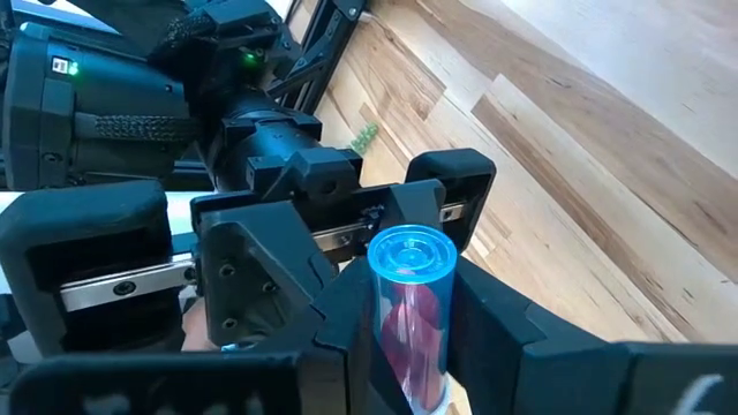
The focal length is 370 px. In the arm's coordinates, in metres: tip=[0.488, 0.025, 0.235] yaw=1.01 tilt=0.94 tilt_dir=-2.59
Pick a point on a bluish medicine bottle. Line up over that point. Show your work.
Bluish medicine bottle: pixel (409, 299)
Where the gripper would land: (654, 236)
Offset right in the picture ~ 0.016 m (measured parallel to the ground, though from here the point appears left of the landing spot)
Offset up in the picture ~ -0.003 m
Picture right, in the arm's axes = (cos(yaw), sin(yaw)) = (cos(1.01), sin(1.01)) = (0.532, 0.847)
Picture up, in the arm's axes = (-sin(yaw), cos(yaw)) = (-0.847, 0.532)
Move = offset right * picture right + offset up * picture up = 0.016 * (0.532, 0.847) + (-0.003) * (-0.847, 0.532) = (0.011, 0.012) m
New position = tip + move = (0.488, 0.025) + (0.011, 0.012) = (0.499, 0.037) m
Length of the move = sqrt(0.011**2 + 0.012**2) = 0.016 m
Lined up to begin with (within 0.02 m)? 0.016 < 0.02, so yes
